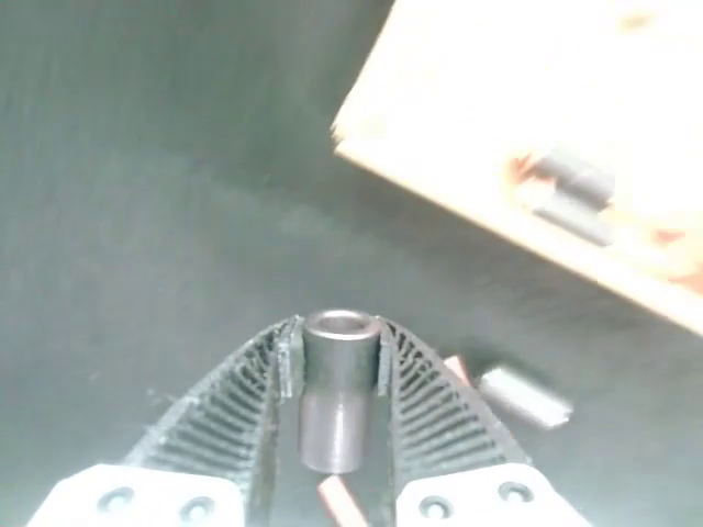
the dark sleeve @ <332, 396> z-depth: 12 cm
measured distance point <587, 445> to the dark sleeve @ <332, 396>: 16 cm
point <489, 138> or point <210, 300> farther away: point <210, 300>
